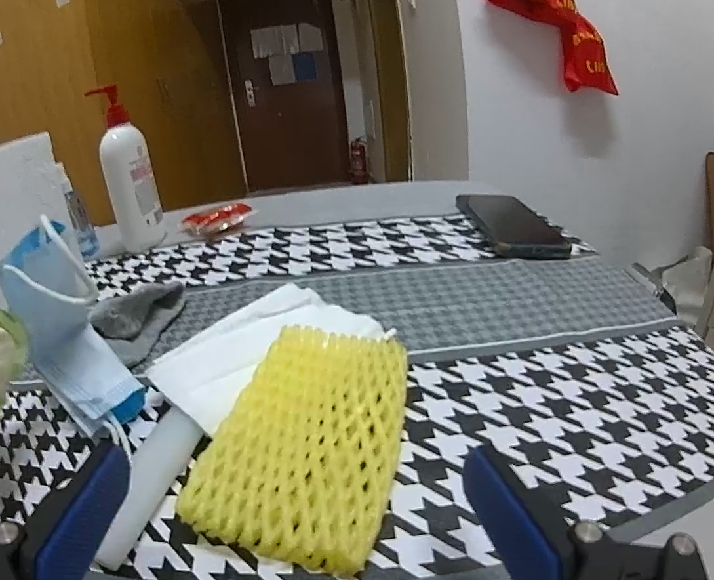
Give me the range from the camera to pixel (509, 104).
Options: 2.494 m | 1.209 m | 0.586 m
1.209 m
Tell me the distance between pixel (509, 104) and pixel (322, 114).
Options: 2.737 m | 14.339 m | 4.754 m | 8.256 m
2.737 m
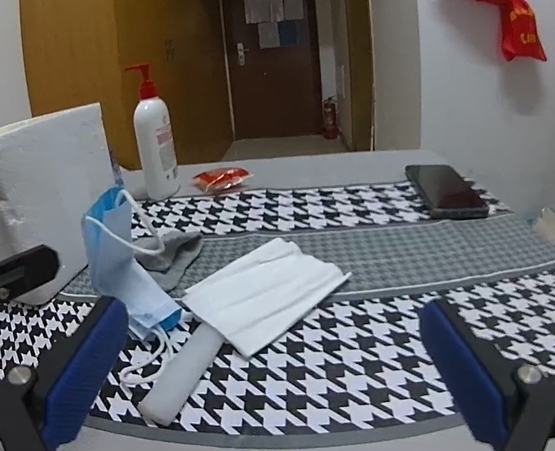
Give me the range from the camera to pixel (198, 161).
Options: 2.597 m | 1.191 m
2.597 m
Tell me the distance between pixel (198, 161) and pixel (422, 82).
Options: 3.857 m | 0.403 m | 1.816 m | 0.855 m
1.816 m
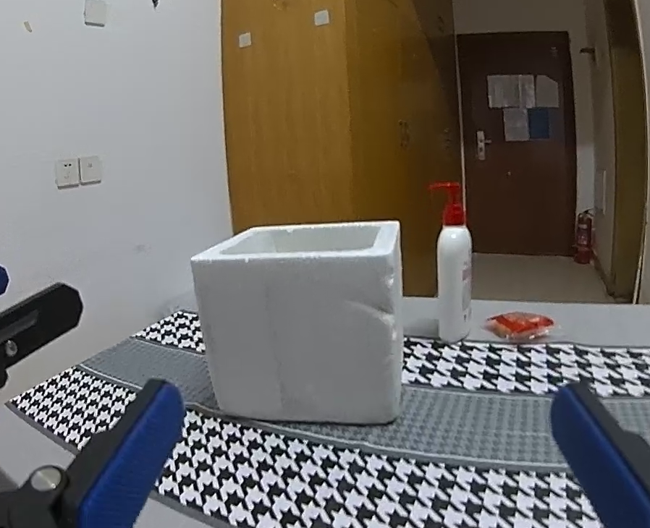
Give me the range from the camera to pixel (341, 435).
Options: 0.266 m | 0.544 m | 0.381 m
0.381 m
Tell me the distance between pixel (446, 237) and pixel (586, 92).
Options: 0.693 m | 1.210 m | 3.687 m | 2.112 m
3.687 m
